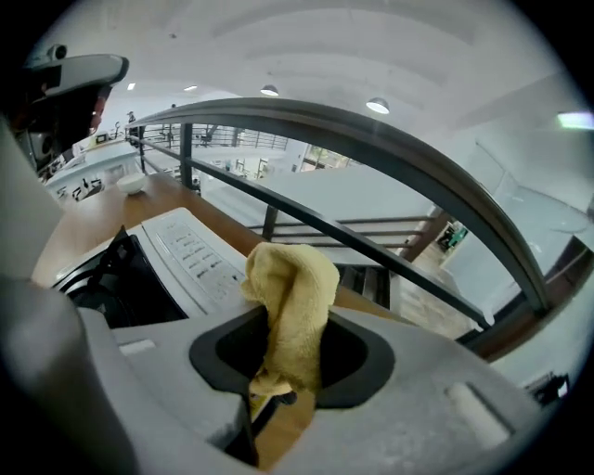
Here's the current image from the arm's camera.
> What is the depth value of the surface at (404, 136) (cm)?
Depth: 16.5 centimeters.
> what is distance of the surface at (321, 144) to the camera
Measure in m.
0.236 meters from the camera.
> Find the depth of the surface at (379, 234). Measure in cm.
Its depth is about 163.2 centimeters.
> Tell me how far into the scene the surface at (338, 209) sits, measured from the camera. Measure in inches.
Maybe 69.3 inches.
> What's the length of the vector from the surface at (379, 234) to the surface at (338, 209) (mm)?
Somewhere around 613 millimeters.
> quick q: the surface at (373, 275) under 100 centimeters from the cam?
no
